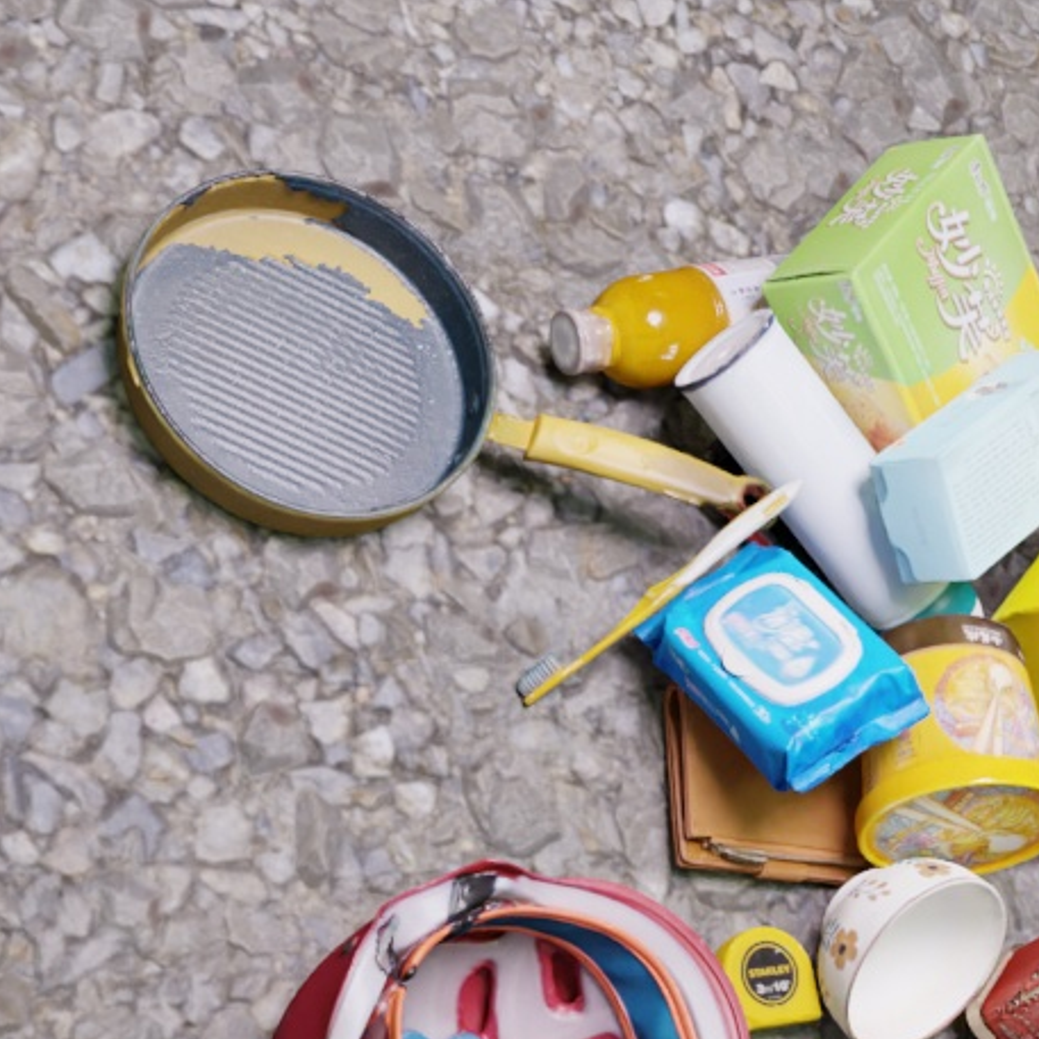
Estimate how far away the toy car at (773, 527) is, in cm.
121.5
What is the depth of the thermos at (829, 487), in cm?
118.6
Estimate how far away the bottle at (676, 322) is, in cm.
120.9
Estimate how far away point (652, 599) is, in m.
1.112
